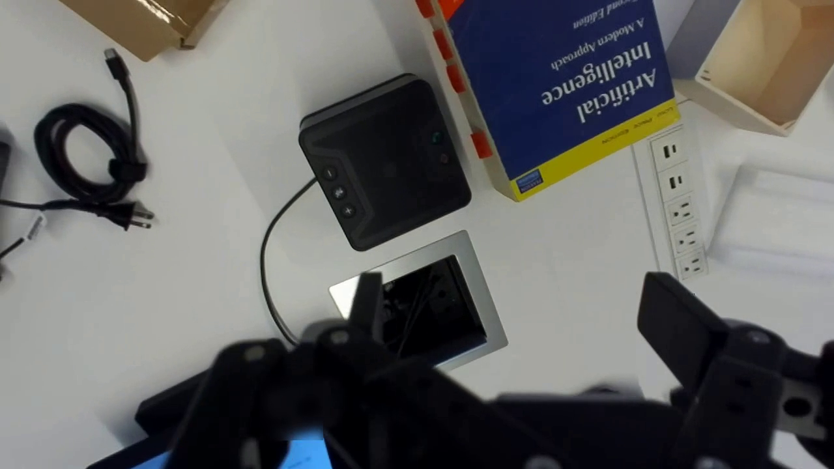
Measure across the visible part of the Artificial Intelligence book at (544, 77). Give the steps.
Actual span ≈ 19.1 cm
Edges: (463, 105), (661, 38)
Span in the image = √((661 − 463)² + (105 − 38)²) = 209 px
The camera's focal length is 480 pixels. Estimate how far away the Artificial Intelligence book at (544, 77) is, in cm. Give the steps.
Distance from the camera = focal length × actual span ÷ span in the image = 480 × 19.1 ÷ 209 = 43.9 cm
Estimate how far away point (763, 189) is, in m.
0.56
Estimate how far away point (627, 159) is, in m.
0.53
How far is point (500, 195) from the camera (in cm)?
51.7
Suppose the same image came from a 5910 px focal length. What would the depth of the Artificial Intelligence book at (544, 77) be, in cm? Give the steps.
Distance from the camera = focal length × actual span ÷ span in the image = 5910 × 19.1 ÷ 209 = 540.1 cm
